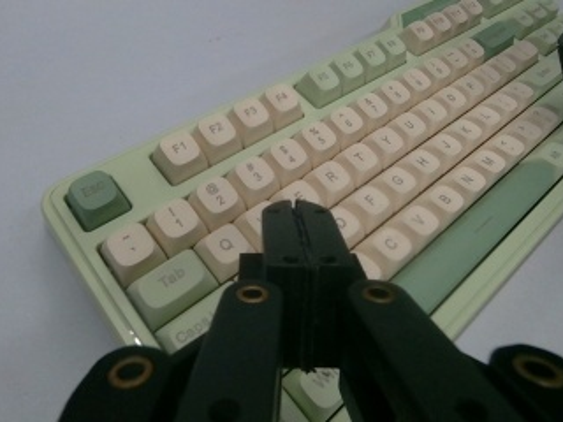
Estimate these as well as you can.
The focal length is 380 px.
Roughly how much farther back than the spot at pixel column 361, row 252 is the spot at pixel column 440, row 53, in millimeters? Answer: 80 mm
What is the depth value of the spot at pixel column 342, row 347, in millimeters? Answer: 74 mm
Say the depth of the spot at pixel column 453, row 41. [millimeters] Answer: 250 mm
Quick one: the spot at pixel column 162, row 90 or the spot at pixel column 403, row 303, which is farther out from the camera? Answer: the spot at pixel column 162, row 90
